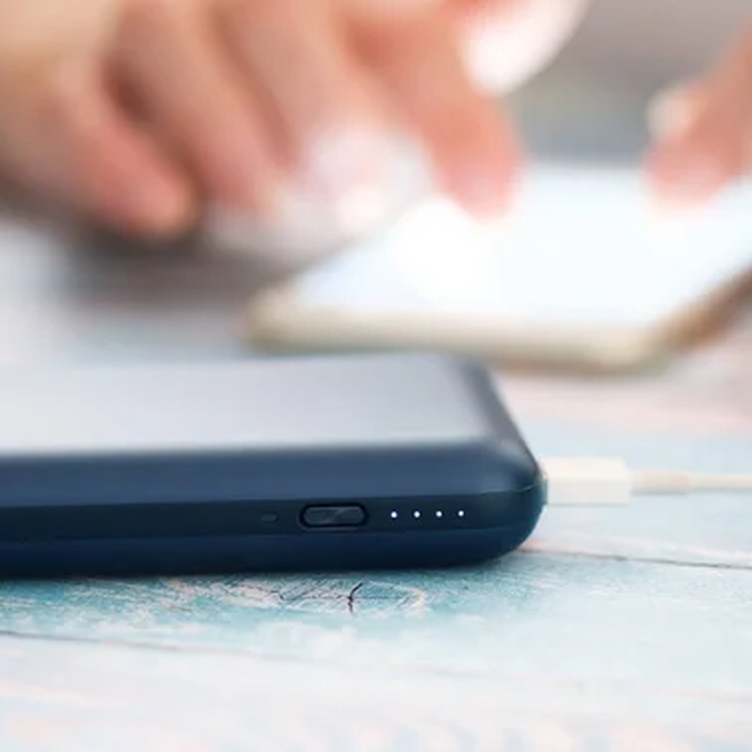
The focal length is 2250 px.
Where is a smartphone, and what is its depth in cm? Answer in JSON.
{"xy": [544, 273], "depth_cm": 41.2}
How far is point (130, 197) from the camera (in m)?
0.453
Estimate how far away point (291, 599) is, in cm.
29.0
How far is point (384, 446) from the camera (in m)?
0.291
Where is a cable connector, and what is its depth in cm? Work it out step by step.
Location: (587, 482)
Edge pixels: (546, 480), (631, 484)
Apparent span = √((631 - 546)² + (484 - 480)²) = 85 px
Actual span ≈ 1.2 cm
Distance from the camera = focal length × actual span / apparent span = 2250 × 1.2 / 85 = 31.8 cm
